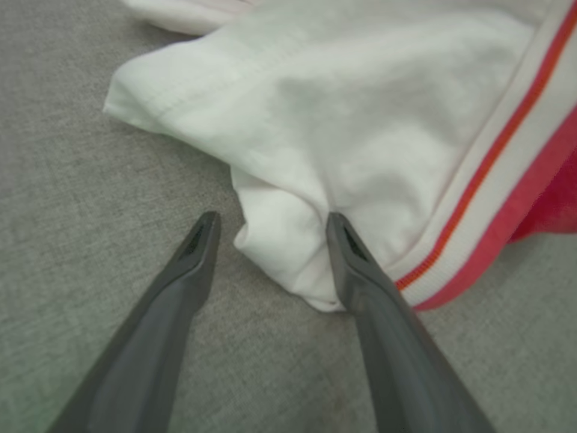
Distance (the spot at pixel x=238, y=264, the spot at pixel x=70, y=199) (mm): 53
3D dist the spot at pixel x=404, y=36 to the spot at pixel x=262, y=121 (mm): 47
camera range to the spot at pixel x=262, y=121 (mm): 86
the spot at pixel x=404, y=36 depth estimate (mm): 83
